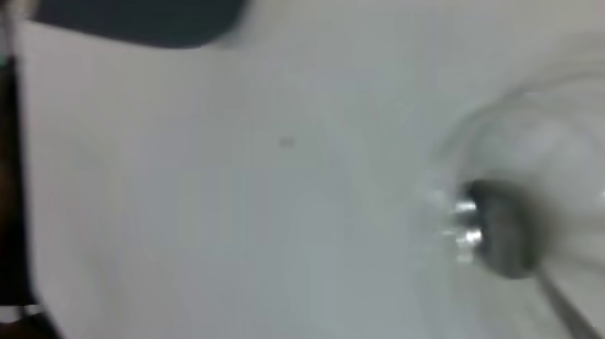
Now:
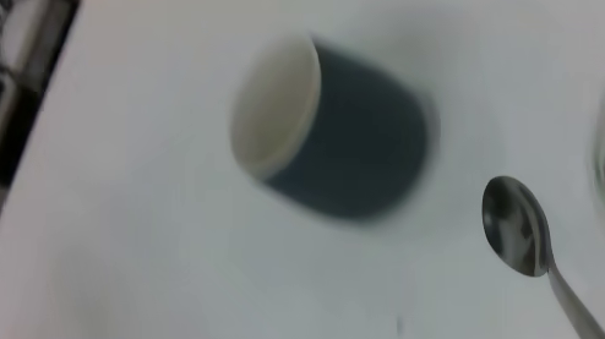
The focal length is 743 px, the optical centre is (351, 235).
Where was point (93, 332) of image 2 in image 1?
[91, 272]
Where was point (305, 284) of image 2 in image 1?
[201, 136]
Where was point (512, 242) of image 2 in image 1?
moved
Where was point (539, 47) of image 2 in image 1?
out of view
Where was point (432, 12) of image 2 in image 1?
out of view
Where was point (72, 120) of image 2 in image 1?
[31, 66]
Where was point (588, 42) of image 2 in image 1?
out of view
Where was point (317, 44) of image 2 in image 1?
out of view
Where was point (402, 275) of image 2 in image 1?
[267, 76]
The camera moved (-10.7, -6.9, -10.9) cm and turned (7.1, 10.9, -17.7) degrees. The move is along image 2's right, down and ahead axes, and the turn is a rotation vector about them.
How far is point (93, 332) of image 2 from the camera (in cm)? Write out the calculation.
Match in image 1: (91, 272)
Lens distortion: small
With the camera's turn undone = (91, 272) rotated by (-7.1, -10.9, 17.7) degrees = (-96, 259)
Shift in x = -96 - 93 = -189 px
Pixels from centre = -96 - 351 = -447 px
Depth = (focal length · move right - pixels from centre · move ahead) / shift = (743 · (-10.7) - (-447) · (-10.9)) / (-189) = (-7950.1 - 4872.3) / (-189) = -12822.4 / (-189) = 67.8 cm
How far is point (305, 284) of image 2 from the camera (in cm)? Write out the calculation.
Match in image 1: (201, 136)
Lens distortion: small
With the camera's turn undone = (201, 136) rotated by (-7.1, -10.9, 17.7) degrees = (77, 160)
Shift in x = 77 - 305 = -228 px
Pixels from centre = 77 - 351 = -274 px
Depth = (focal length · move right - pixels from centre · move ahead) / shift = (743 · (-10.7) - (-274) · (-10.9)) / (-228) = (-7950.1 - 2986.6) / (-228) = -10936.7 / (-228) = 48.0 cm
